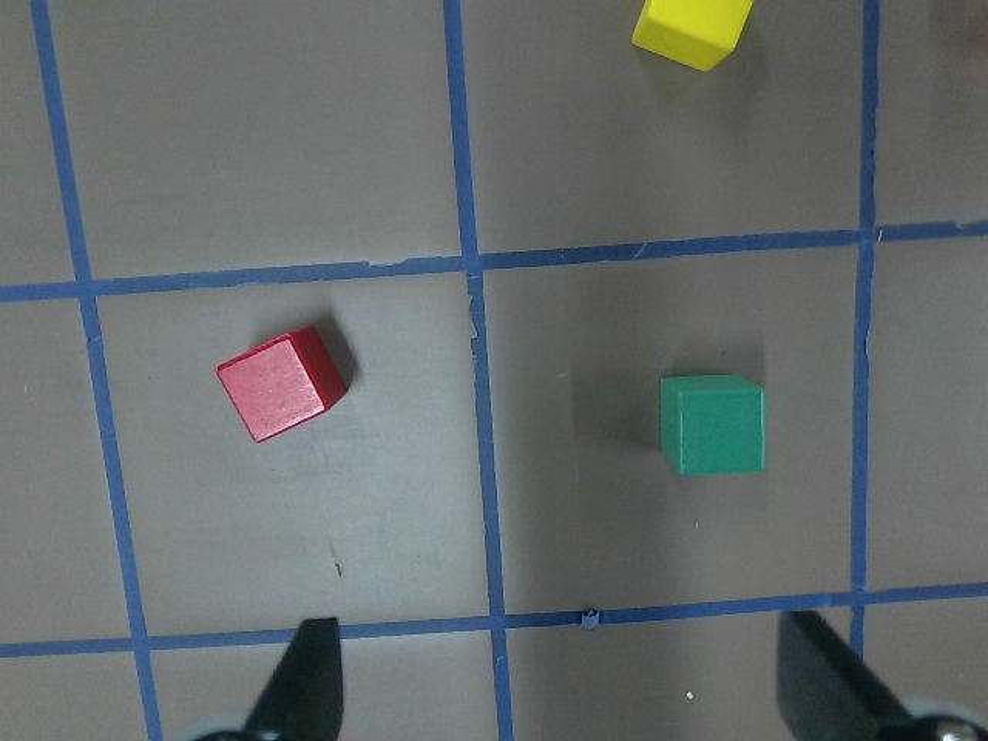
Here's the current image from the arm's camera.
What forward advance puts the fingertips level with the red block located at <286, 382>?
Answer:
Approx. 246 mm.
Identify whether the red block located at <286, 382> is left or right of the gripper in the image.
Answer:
Left.
